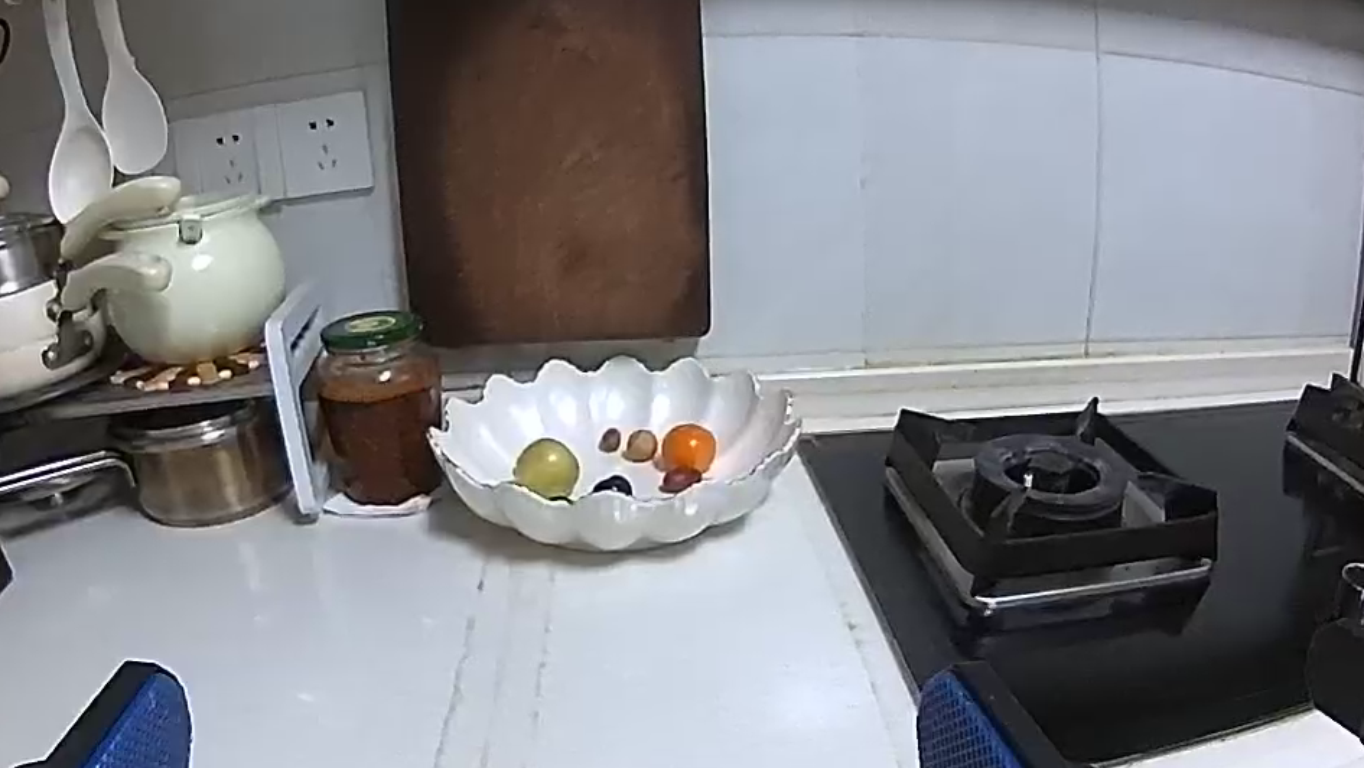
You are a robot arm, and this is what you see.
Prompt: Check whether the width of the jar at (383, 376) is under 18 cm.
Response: yes

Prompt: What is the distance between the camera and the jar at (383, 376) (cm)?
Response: 67.5 cm

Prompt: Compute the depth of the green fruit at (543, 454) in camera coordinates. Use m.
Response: 0.667 m

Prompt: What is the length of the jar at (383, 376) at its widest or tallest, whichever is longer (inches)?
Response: 6.1 in

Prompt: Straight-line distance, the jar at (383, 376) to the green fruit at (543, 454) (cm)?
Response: 13.7 cm

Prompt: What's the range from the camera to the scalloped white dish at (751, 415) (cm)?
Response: 72.1 cm

